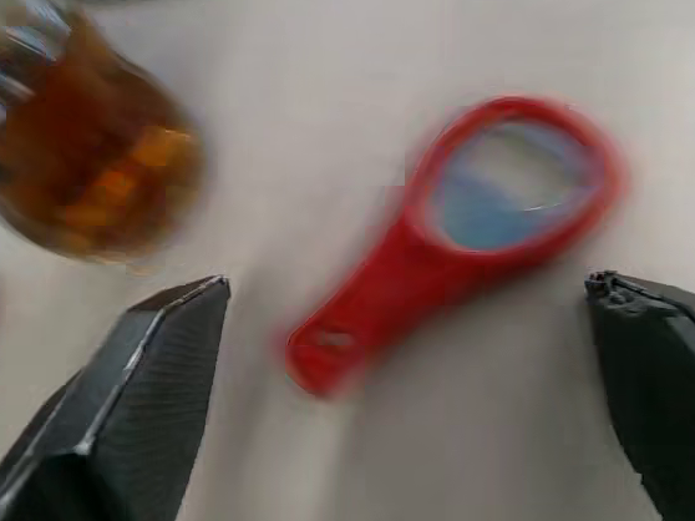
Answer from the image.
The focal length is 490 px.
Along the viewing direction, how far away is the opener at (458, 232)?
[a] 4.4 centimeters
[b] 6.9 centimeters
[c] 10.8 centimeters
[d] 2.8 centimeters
c
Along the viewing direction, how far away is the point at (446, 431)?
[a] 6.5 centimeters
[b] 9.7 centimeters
b
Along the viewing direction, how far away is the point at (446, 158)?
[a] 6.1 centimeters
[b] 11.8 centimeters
b
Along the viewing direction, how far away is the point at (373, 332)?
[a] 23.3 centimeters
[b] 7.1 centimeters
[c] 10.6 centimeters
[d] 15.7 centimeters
c
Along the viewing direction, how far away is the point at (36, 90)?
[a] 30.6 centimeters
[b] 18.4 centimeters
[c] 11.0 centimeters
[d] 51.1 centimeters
c
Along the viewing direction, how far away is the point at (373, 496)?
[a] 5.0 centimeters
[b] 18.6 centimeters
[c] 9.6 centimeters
c
